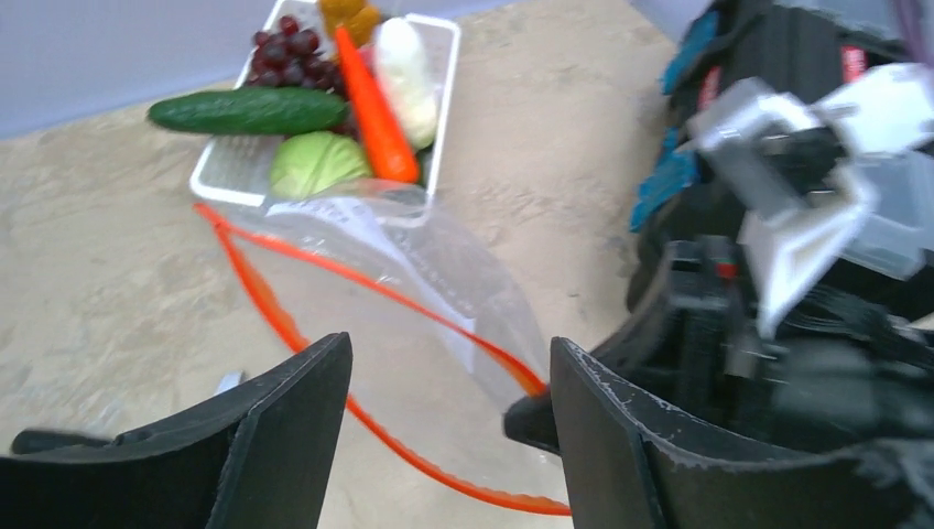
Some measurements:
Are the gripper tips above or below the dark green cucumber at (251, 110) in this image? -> Below
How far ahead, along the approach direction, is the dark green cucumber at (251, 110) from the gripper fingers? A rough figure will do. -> Approx. 30 centimetres
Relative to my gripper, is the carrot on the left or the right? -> Left
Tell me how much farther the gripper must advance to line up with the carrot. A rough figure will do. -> Approx. 31 centimetres
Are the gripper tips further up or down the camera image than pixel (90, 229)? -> Down
